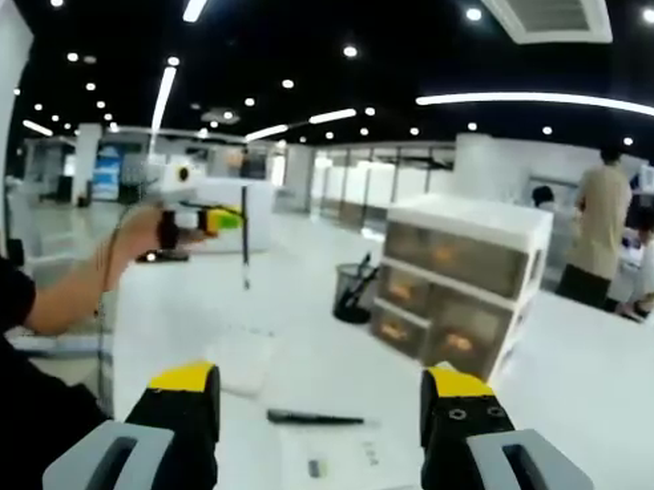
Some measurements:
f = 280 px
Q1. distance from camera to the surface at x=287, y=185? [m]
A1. 4.935 metres

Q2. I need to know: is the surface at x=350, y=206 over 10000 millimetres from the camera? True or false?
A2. False

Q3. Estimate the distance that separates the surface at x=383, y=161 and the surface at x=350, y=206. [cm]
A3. 103.1 centimetres

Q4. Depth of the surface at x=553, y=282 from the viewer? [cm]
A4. 154.6 centimetres

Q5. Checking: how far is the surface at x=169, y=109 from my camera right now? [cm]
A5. 445.3 centimetres

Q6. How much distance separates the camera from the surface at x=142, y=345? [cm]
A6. 32.3 centimetres

